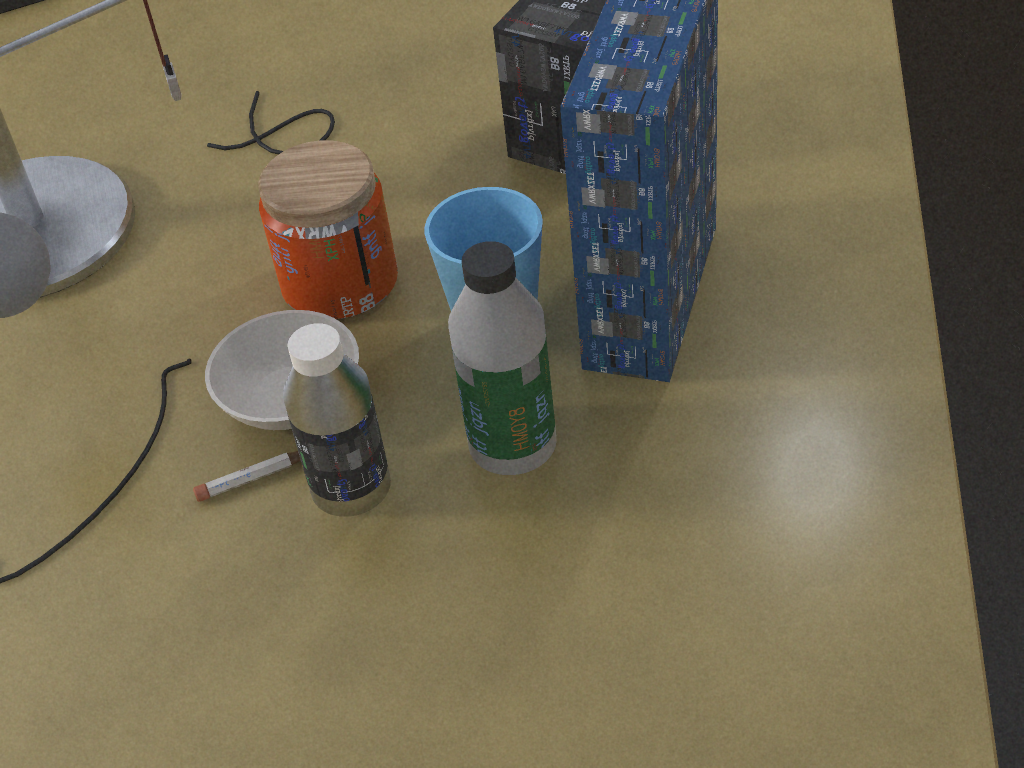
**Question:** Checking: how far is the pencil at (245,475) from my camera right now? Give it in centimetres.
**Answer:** Its depth is about 97.8 cm.

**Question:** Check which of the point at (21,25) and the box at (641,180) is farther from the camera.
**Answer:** Probably the point at (21,25).

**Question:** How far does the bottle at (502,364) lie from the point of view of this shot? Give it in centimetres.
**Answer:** The bottle at (502,364) sits about 89.7 cm away.

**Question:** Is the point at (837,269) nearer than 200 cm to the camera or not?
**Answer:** Yes.

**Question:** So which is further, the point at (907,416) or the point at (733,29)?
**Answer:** I think the point at (733,29).

